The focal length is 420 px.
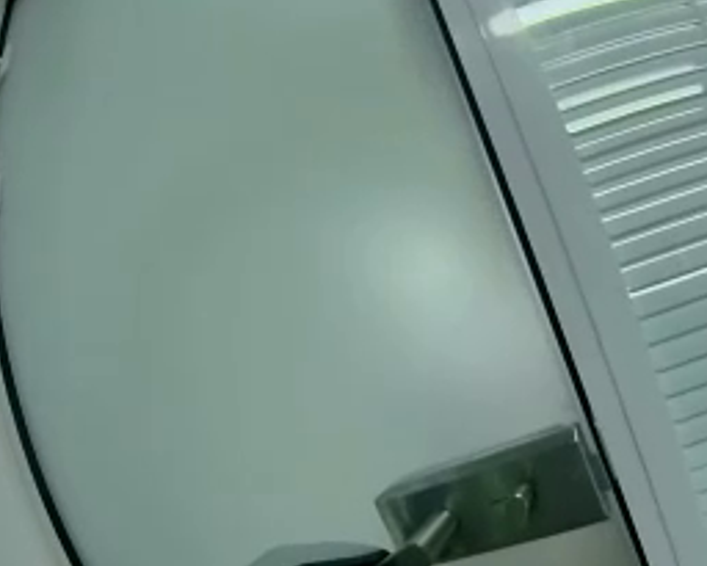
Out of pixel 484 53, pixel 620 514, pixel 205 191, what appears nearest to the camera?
pixel 620 514

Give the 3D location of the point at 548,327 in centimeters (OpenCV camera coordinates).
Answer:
(14.7, 3.0, 30.1)

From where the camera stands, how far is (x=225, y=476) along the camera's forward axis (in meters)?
0.46

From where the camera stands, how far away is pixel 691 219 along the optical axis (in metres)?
0.24

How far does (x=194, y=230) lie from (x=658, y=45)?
465 millimetres

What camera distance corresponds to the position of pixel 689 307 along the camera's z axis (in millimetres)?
236

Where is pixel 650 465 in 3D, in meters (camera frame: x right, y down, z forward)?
(0.201, 0.125, 0.222)

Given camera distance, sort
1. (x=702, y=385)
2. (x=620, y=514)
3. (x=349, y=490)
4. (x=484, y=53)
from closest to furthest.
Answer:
(x=702, y=385), (x=620, y=514), (x=484, y=53), (x=349, y=490)

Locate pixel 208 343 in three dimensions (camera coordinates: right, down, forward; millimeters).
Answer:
(-152, 58, 471)

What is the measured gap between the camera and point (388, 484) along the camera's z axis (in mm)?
360

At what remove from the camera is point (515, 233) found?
1.051ft

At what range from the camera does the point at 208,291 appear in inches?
18.65

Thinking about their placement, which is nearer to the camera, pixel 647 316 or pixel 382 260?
pixel 647 316

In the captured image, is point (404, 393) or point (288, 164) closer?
point (404, 393)

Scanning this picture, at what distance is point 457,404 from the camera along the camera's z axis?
333 millimetres

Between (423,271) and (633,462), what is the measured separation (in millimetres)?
228

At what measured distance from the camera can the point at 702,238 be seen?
0.24 meters

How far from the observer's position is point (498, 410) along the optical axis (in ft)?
1.03

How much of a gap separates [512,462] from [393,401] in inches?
4.85

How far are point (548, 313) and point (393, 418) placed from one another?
0.17 m

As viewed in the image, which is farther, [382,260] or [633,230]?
[382,260]

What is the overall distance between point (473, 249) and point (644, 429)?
0.641 ft

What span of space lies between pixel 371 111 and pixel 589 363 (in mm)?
288
